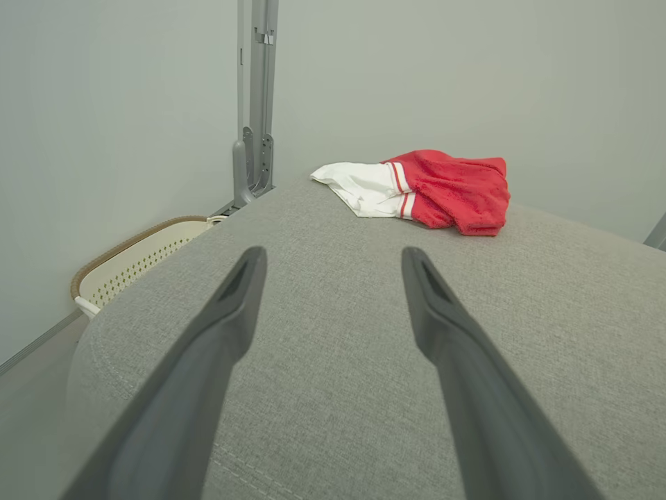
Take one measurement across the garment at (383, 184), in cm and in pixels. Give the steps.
Actual size ≈ 25.1 cm
Edge pixels: (311, 176), (508, 199)
Size in the image = √((508 − 311)² + (199 − 176)²) = 198 px
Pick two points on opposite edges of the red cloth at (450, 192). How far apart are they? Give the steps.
Actual size ≈ 11.2 cm
Edge pixels: (410, 188), (508, 199)
Size in the image = √((508 − 410)² + (199 − 188)²) = 99 px
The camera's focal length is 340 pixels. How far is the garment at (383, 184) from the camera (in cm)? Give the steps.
Depth = focal length × actual size / size in the image = 340 × 25.1 / 198 = 43.1 cm
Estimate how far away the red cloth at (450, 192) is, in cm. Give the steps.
Depth = focal length × actual size / size in the image = 340 × 11.2 / 99 = 38.5 cm
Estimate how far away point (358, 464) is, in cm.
19.4
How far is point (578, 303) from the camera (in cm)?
30.3
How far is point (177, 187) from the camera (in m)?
0.725
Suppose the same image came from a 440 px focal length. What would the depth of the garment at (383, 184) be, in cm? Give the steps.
Depth = focal length × actual size / size in the image = 440 × 25.1 / 198 = 55.8 cm
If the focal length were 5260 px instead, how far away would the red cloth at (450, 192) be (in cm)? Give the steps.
Depth = focal length × actual size / size in the image = 5260 × 11.2 / 99 = 595.1 cm
